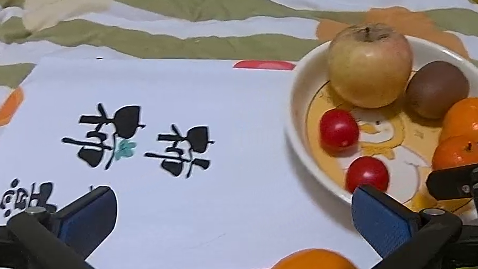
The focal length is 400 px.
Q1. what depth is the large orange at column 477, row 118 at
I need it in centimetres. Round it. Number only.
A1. 25

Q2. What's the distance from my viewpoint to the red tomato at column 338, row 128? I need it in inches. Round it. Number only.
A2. 11

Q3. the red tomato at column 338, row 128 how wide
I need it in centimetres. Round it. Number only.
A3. 3

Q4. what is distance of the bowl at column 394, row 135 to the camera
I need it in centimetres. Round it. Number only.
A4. 30

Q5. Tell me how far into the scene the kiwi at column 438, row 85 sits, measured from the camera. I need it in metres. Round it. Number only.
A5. 0.29

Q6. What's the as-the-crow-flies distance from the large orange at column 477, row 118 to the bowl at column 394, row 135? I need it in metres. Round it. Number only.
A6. 0.07

